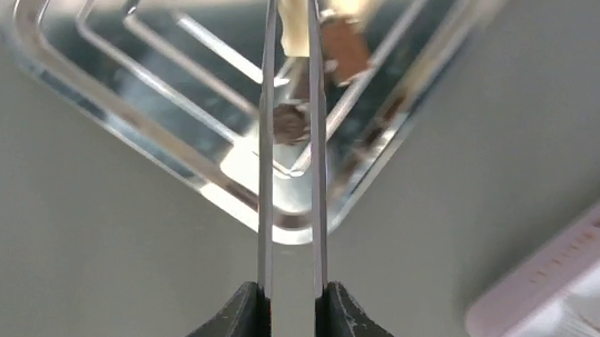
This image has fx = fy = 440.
**fingertips—the pink box @ [594, 295] distance, in centimeters?**
26.8

**Estimate the left/right move needed to align the gripper with the tray @ [117, 83]. In centimeters, please.**
left: 12.2

**Along the gripper's pointing direction, how far is the fingertip plane from the tray @ [117, 83], in centimeters?**
18.3

